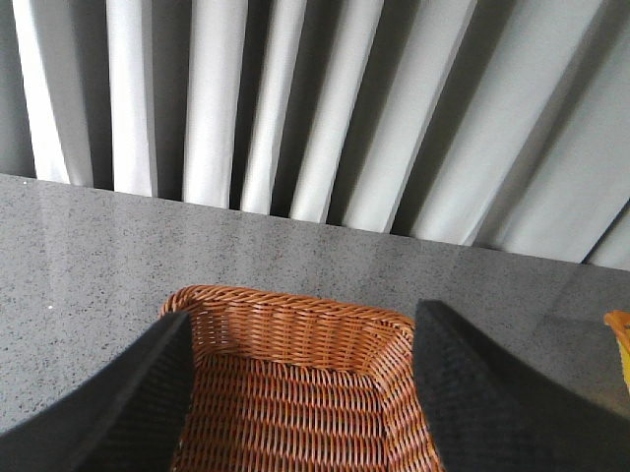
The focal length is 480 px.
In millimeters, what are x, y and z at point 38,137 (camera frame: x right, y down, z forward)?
(-334, -93, 588)

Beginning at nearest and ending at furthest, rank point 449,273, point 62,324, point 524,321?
1. point 62,324
2. point 524,321
3. point 449,273

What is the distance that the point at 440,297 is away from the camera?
0.602 meters

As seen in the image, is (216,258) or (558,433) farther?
(216,258)

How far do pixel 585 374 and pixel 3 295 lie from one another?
24.37 inches

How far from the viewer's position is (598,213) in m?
0.665

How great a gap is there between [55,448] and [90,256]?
1.718ft

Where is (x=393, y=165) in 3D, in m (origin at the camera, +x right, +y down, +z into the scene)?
(0.100, -0.063, 0.624)

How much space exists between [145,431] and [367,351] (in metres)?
0.406

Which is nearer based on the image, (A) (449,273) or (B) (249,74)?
(B) (249,74)

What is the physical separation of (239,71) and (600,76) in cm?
42.2

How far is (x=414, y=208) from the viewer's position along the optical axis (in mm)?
702

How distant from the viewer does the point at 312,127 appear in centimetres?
59.7

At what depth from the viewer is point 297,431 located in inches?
16.16

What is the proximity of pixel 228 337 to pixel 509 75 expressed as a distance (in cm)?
41.7

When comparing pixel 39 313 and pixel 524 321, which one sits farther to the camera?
pixel 524 321

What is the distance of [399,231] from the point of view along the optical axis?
0.729 metres

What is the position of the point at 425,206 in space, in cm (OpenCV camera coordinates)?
(15.7, -1.2, 68.9)

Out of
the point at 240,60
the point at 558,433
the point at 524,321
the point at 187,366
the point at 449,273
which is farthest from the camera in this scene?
the point at 449,273

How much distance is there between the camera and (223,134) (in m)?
0.596

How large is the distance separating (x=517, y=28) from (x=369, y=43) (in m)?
0.160

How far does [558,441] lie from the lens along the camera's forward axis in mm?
64

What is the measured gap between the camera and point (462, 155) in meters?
0.623
